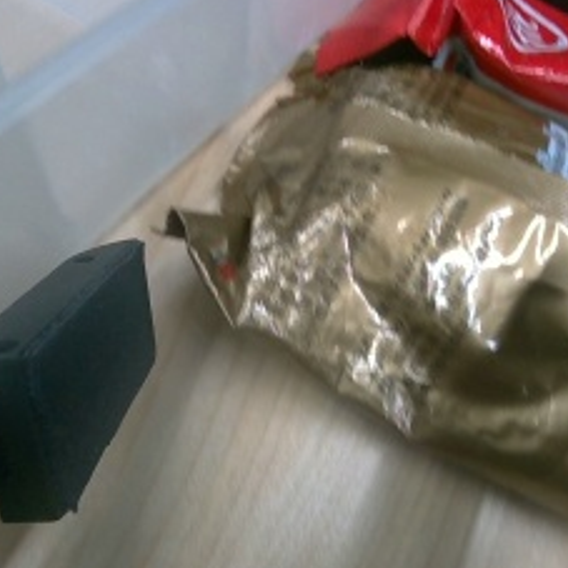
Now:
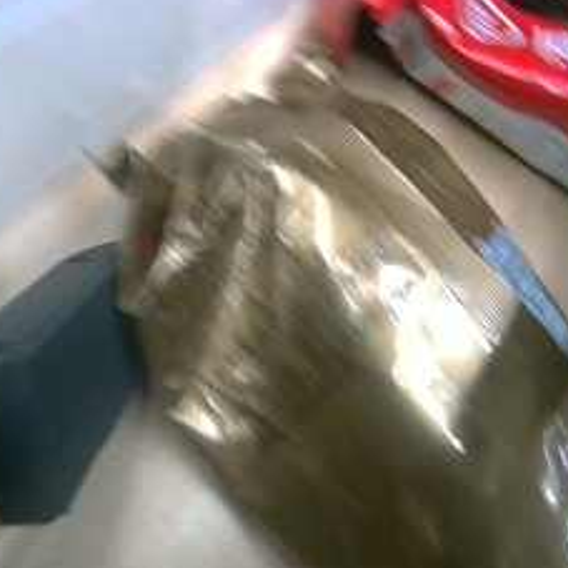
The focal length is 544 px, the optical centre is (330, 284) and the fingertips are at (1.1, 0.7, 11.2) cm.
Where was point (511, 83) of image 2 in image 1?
[566, 91]
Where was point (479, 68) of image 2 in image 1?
[530, 81]
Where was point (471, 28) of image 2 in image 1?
[515, 41]
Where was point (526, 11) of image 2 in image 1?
out of view
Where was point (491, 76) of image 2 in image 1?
[544, 86]
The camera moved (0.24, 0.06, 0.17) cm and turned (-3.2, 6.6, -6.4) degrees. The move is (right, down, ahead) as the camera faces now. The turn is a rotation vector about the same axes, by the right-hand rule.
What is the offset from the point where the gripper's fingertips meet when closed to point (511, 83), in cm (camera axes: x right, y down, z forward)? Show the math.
Match in image 1: (566, 91)
Lens distortion: small
With the camera's turn undone = (566, 91) rotated by (3.2, -6.6, 6.4) degrees = (520, 89)
Disparity in x = 520 - 511 = 9 px, too small to triangulate
Estimated depth ≈ 12.7 cm
Right of the camera = (x - centre x) * depth / focal length = (511 - 330) * 12.7 / 544 = 4.2 cm
Down from the camera = (y - centre y) * depth / focal length = (83 - 284) * 12.7 / 544 = -4.7 cm
From the fingertips = (right, down, depth) - fingertips = (4.2, -4.7, 12.7) - (1.1, 0.7, 11.2) = (3.1, -5.4, 1.5) cm
If I closed now, would that point be between the fingertips? no
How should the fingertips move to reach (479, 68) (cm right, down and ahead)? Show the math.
Match in image 1: (530, 81)
Lens distortion: small
With the camera's turn undone = (530, 81) rotated by (3.2, -6.6, 6.4) degrees = (487, 74)
Disparity in x = 487 - 479 = 8 px, too small to triangulate
Estimated depth ≈ 12.5 cm
Right of the camera = (x - centre x) * depth / focal length = (479 - 330) * 12.5 / 544 = 3.4 cm
Down from the camera = (y - centre y) * depth / focal length = (68 - 284) * 12.5 / 544 = -5.0 cm
From the fingertips = (right, down, depth) - fingertips = (3.4, -5.0, 12.5) - (1.1, 0.7, 11.2) = (2.3, -5.7, 1.3) cm
If I closed now, would that point be between the fingertips? no
